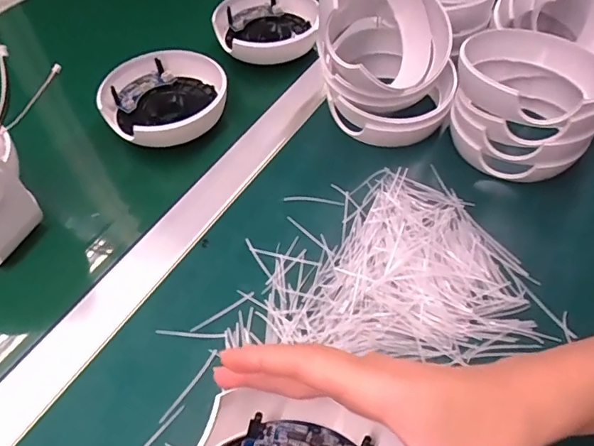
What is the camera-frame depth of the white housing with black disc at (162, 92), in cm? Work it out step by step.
Edge pixels: (96, 98), (227, 98)
Actual size parallel to the image plane ≈ 12.6 cm
Size in pixels = 227 - 96 = 131 px
Focal length ≈ 480 px
Distance from the camera = focal length × actual size / size in pixels = 480 × 12.6 / 131 = 46.2 cm
